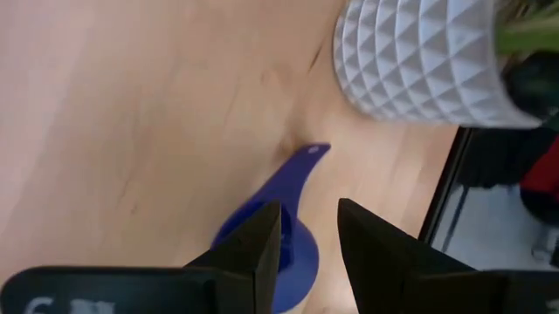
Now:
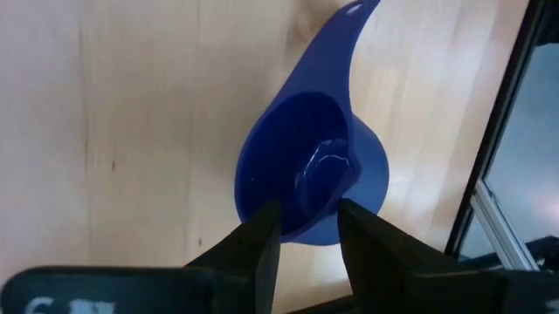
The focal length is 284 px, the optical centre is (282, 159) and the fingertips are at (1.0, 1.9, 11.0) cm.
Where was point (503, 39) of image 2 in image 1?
[427, 183]
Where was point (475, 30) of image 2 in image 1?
[407, 173]
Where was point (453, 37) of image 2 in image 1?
[391, 174]
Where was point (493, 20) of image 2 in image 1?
[420, 169]
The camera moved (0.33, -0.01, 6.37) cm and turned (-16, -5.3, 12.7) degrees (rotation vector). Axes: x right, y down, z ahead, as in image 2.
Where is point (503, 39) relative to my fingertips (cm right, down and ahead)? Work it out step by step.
In image 1: (427, 183)
Lens distortion: small
Without the rotation = (427, 183) rotated by (16, 5.3, -12.7) degrees = (460, 64)
Disparity in x = 460 - 503 = -43 px
Pixels from centre = 460 - 282 = 178 px
Depth = (focal length * move right - pixels from centre * move ahead) / disparity = (284 * 0.33 - 178 * 6.37) / (-43) = (93.72 - 1133.86) / (-43) = -1040.14 / (-43) = 24.2 cm
Right of the camera ~ 19.2 cm
Down from the camera ~ -10.4 cm
From the fingertips = (right, down, depth) - fingertips = (19.2, -10.4, 24.2) - (1.0, 1.9, 11.0) = (18.2, -12.3, 13.2) cm
Between the fingers? no
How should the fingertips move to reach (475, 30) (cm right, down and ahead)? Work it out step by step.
In image 1: (407, 173)
Lens distortion: small
Without the rotation = (407, 173) rotated by (16, 5.3, -12.7) degrees = (436, 58)
Disparity in x = 436 - 475 = -39 px
Pixels from centre = 436 - 282 = 154 px
Depth = (focal length * move right - pixels from centre * move ahead) / disparity = (284 * 0.33 - 154 * 6.37) / (-39) = (93.72 - 980.98) / (-39) = -887.26 / (-39) = 22.8 cm
Right of the camera ~ 15.8 cm
Down from the camera ~ -10.5 cm
From the fingertips = (right, down, depth) - fingertips = (15.8, -10.5, 22.8) - (1.0, 1.9, 11.0) = (14.8, -12.4, 11.8) cm
Between the fingers? no
